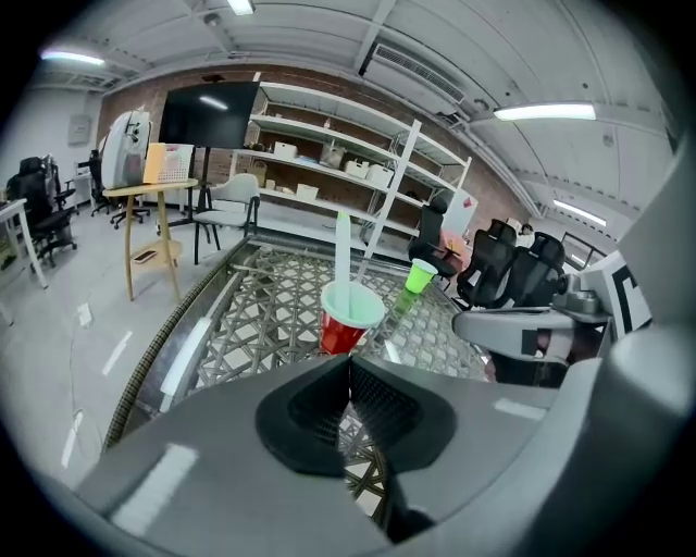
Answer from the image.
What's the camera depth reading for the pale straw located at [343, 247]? 0.20 meters
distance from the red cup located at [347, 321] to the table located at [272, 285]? 0.21 meters
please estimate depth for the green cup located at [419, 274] 0.42 meters
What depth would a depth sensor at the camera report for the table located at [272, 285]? 0.30 meters
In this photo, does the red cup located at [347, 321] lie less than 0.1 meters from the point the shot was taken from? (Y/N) N
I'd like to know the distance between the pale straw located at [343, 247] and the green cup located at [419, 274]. 0.30 meters
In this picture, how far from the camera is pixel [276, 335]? 0.21 meters
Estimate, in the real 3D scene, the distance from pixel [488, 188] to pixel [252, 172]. 4.42 meters
